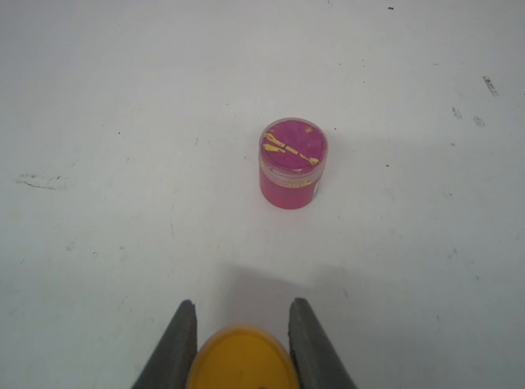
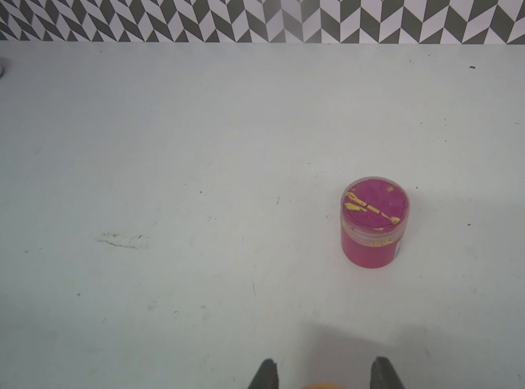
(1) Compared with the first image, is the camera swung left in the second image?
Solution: yes
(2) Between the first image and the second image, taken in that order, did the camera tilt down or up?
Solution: up
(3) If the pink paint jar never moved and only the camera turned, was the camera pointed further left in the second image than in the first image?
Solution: yes
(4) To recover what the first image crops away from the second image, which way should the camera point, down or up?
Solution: up
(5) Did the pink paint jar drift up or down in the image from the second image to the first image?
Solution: up
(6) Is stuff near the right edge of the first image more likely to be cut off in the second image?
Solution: yes
